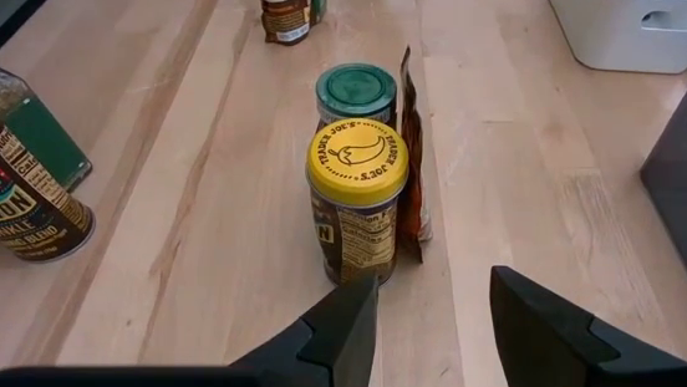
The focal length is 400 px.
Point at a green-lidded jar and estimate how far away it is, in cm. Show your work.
Position in the image: (356, 93)
Endpoints: (315, 91), (395, 96)
Size in pixels = √((395 − 315)² + (96 − 91)²) = 80 px
True size ≈ 4.4 cm
Distance from the camera = focal length × true size ÷ size in pixels = 400 × 4.4 ÷ 80 = 22.0 cm
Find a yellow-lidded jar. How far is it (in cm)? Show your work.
Position in the image: (356, 205)
Endpoints: (311, 202), (397, 202)
Size in pixels = 397 − 311 = 86 px
True size ≈ 4.3 cm
Distance from the camera = focal length × true size ÷ size in pixels = 400 × 4.3 ÷ 86 = 20.0 cm
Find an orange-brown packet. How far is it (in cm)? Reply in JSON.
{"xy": [412, 162], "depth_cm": 19.9}
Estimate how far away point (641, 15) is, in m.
0.372
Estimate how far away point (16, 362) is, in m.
0.226
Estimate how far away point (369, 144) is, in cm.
19.2
